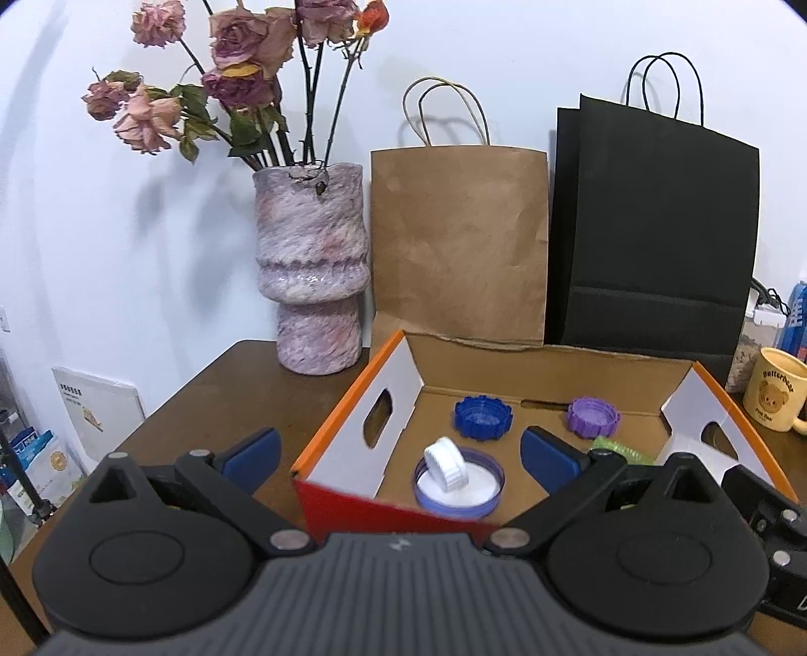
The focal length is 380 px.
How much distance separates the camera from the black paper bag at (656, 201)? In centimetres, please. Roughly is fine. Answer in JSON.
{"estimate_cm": 31}
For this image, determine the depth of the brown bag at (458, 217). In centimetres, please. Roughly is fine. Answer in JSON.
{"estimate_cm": 40}
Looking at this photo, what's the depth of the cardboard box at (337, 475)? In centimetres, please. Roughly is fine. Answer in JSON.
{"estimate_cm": 23}
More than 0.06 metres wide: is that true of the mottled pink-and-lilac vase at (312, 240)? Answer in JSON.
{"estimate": true}
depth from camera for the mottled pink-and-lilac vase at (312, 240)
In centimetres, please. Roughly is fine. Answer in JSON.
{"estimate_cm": 37}
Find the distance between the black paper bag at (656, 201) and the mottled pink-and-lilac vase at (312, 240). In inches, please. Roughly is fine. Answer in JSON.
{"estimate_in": 14}
